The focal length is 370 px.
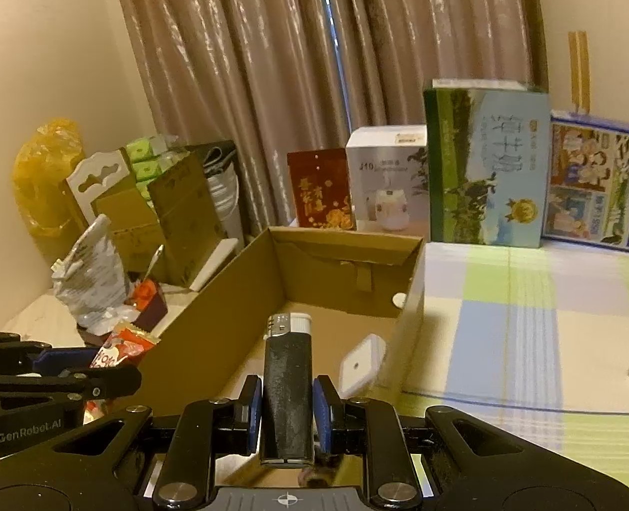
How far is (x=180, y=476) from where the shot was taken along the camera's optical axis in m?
0.056

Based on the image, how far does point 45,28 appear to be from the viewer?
114.3 cm

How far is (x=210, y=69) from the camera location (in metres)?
1.536

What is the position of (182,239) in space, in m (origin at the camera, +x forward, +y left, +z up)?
(1.259, 0.464, 0.062)

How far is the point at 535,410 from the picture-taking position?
0.335 m

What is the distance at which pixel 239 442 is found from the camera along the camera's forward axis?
88 millimetres

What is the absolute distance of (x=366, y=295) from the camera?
497mm

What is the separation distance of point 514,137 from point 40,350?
0.624 metres

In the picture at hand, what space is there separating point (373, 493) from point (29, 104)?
182.1cm

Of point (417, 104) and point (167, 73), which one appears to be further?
point (167, 73)

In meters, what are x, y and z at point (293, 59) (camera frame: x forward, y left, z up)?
(1.445, 0.075, 0.846)

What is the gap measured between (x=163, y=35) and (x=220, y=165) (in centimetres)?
82.4

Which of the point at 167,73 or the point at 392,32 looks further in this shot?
the point at 167,73

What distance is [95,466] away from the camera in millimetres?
53

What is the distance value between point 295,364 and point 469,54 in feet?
4.844

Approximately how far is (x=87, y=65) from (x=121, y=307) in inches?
51.38

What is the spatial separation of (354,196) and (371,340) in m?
0.322

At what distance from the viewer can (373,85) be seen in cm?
138.0

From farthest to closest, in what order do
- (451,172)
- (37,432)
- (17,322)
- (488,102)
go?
(17,322), (451,172), (488,102), (37,432)

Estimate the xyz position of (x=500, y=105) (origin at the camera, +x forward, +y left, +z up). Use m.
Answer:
(0.480, -0.280, 0.231)

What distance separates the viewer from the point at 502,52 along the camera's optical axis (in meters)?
1.166

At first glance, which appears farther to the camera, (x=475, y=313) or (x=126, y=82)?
(x=126, y=82)

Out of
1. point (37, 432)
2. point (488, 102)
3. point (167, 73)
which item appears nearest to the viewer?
point (37, 432)
